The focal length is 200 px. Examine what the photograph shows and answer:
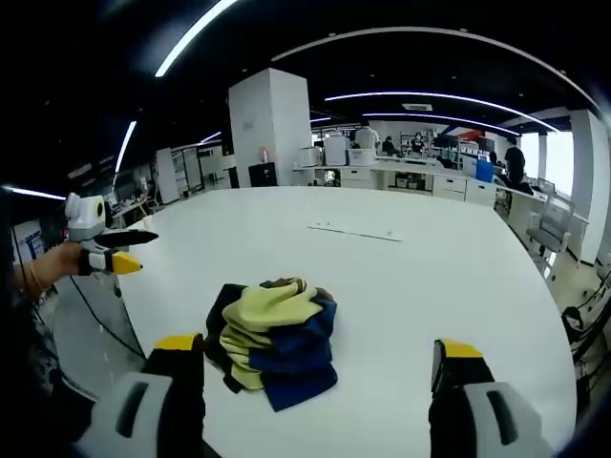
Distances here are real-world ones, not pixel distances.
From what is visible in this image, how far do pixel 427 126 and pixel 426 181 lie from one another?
2700mm

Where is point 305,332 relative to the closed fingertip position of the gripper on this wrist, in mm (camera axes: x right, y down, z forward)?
(-23, 49, 97)

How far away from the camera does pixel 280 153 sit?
2682 mm

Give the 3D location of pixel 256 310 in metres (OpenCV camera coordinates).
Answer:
(-0.069, 0.076, 0.221)

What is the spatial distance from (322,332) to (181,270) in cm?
44.6

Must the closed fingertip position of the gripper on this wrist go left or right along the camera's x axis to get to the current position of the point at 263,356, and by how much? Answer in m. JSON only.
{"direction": "left", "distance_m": 0.072}

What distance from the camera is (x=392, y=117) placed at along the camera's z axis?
537.3cm

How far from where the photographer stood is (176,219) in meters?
0.980

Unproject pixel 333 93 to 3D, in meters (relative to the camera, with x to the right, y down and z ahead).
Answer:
(0.463, -3.798, 3.982)

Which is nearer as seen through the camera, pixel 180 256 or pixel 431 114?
pixel 180 256

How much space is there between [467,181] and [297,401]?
2441 millimetres

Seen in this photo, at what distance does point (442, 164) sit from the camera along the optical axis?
163.97 inches

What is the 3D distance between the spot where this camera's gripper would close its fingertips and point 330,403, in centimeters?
13.1

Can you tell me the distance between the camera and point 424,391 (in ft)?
0.537

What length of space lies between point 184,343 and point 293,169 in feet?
9.702

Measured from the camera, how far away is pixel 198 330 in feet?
0.926

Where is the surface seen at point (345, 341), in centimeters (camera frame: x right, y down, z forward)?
(4.2, 13.2, 25.5)

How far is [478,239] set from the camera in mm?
461

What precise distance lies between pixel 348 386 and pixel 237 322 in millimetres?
156

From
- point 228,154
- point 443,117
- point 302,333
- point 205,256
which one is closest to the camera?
point 302,333

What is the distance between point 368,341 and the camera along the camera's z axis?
0.820 ft

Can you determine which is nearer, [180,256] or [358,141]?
[180,256]

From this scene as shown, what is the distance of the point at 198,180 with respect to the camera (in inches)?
220.09

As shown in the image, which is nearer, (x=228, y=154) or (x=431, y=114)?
(x=228, y=154)

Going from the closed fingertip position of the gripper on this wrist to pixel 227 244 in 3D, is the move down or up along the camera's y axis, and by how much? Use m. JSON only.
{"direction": "up", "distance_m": 0.058}

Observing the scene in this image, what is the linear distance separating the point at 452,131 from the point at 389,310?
7.080 meters

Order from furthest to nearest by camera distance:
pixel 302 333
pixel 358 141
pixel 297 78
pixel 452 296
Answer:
pixel 358 141 > pixel 297 78 > pixel 452 296 > pixel 302 333
